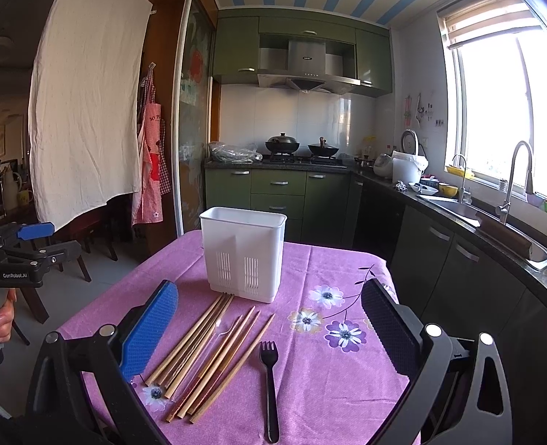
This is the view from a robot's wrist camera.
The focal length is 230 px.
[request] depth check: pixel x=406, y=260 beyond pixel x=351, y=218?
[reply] No
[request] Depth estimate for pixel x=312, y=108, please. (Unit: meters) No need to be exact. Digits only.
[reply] 2.2
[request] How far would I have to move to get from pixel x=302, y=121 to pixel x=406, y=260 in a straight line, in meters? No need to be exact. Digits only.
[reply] 1.8
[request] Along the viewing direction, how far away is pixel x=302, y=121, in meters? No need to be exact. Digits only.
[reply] 2.2
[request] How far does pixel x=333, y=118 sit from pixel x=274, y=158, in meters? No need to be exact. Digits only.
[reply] 0.8
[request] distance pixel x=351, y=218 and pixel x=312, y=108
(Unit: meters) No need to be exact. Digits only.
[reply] 1.2
